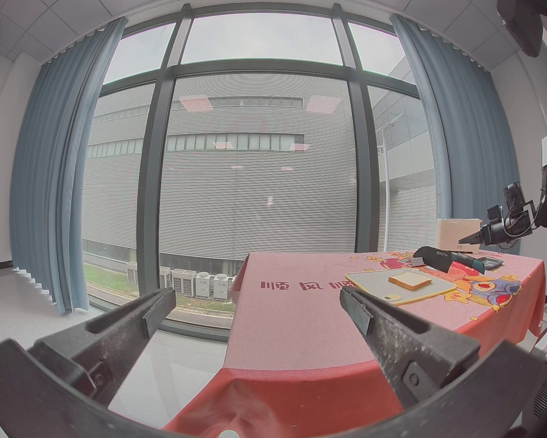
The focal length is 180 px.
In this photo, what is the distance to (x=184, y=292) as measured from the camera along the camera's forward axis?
1.178 m

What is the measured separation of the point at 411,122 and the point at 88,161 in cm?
274.4

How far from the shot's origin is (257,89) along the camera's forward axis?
1111 millimetres

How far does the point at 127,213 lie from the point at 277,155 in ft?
3.833

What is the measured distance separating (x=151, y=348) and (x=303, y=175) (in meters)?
1.516

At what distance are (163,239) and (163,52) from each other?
155.3cm

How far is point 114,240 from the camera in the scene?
3.555 feet

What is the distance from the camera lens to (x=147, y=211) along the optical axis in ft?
3.290

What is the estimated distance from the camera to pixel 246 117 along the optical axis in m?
1.122

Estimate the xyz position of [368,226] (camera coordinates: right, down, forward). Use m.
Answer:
(0.597, 0.056, 1.078)

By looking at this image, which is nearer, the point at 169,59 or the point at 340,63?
the point at 169,59

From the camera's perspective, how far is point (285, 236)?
46.64 inches

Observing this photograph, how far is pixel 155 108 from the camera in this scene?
0.929 meters

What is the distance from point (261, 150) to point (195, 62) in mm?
902

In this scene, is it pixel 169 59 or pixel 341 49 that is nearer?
pixel 169 59

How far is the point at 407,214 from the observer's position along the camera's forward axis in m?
1.197

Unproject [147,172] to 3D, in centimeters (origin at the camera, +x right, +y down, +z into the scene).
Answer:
(-79.7, -28.9, 96.1)

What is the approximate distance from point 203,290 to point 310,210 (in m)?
0.920

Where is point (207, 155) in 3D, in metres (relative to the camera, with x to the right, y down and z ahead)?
(-0.445, -0.434, 1.127)

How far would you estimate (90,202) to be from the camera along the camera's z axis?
104.7cm
